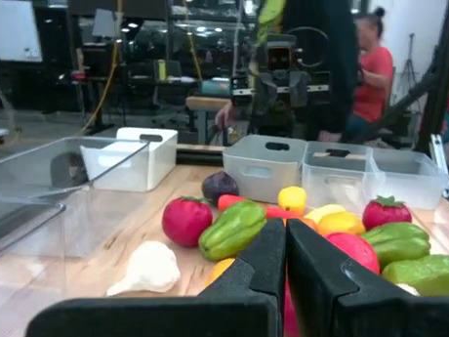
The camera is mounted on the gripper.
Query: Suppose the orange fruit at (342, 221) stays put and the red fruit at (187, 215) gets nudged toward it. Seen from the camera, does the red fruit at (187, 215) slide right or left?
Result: right
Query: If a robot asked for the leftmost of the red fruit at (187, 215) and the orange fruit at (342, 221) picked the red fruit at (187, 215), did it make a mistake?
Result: no
